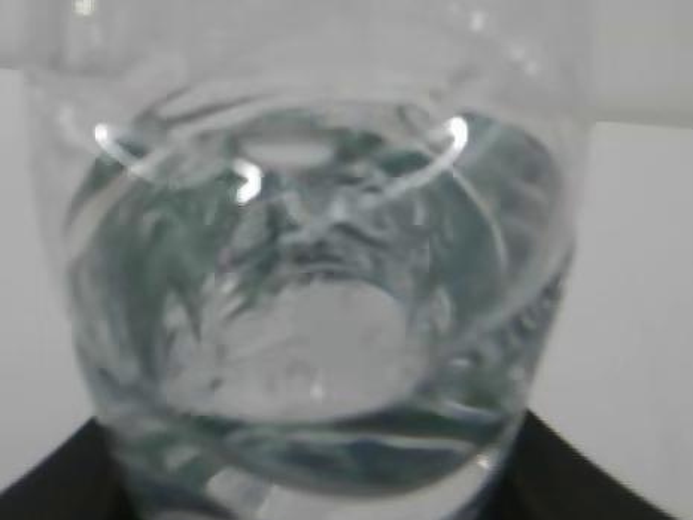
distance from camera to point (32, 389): 27.8 cm
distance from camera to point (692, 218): 35.4 cm
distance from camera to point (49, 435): 26.1 cm
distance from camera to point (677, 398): 26.8 cm
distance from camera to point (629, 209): 36.2 cm
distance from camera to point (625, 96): 45.1 cm
